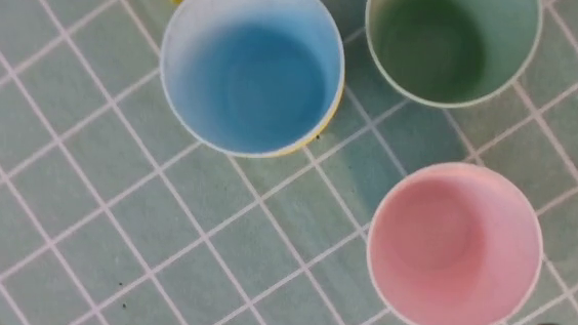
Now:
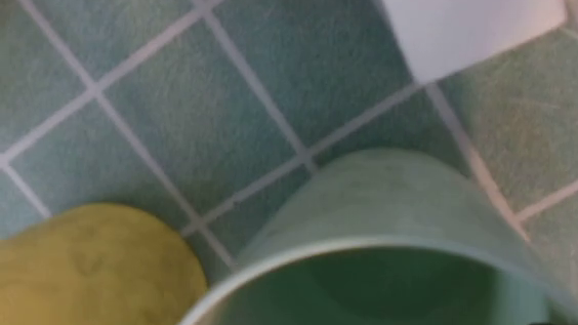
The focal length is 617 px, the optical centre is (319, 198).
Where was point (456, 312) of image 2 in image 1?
[465, 87]
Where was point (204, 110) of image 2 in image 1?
out of view
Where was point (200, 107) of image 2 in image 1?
out of view
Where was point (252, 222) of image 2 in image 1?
[355, 56]
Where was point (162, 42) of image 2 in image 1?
out of view
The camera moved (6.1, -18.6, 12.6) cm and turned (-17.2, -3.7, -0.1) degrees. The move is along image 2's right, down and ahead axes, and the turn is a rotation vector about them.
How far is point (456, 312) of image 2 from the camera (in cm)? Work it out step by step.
Match in image 1: (465, 87)
Lens distortion: small
Corrected for the turn = (465, 87) rotated by (17.2, 3.7, 0.1) degrees = (527, -126)
Parallax in y = -126 - 312 = -438 px
Pixels from centre = -126 - 198 = -324 px
Depth = (focal length × move down - pixels from centre × move ahead) / parallax = (617 × (-18.6) - (-324) × 12.6) / (-438) = (-11476.2 - (-4082.4)) / (-438) = -7393.8 / (-438) = 16.9 cm
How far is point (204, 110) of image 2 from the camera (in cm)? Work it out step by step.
Match in image 1: out of view, so can't triangulate
Depth ≈ 17.1 cm
